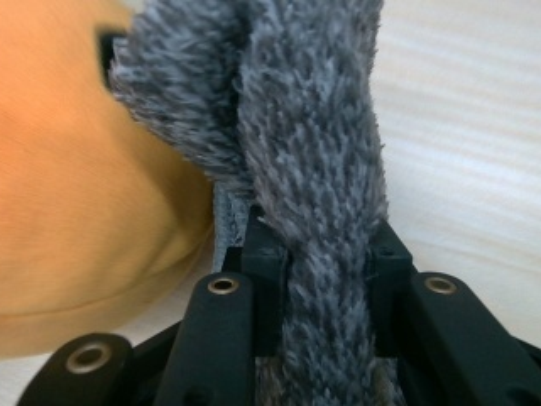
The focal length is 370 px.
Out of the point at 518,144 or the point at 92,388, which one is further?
the point at 518,144

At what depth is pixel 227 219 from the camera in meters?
0.10

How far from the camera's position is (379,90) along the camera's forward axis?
0.18 m

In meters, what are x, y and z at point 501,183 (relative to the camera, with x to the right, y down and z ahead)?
(0.103, -0.009, 0.160)

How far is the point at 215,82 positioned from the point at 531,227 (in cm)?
14.9

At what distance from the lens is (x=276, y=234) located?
7.8 centimetres

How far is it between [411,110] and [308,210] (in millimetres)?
127

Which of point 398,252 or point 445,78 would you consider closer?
point 398,252

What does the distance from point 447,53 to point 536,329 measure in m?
0.13

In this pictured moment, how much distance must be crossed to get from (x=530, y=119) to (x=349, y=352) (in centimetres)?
16.1

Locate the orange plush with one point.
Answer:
(29,170)

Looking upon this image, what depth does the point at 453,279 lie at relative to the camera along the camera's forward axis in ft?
0.24

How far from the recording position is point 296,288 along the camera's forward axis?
74mm

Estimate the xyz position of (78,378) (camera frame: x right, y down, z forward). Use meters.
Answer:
(-0.027, 0.024, 0.051)

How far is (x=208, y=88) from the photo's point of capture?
0.254 feet

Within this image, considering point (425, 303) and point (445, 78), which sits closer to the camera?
point (425, 303)

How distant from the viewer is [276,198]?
74mm

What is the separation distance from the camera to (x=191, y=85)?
76 millimetres
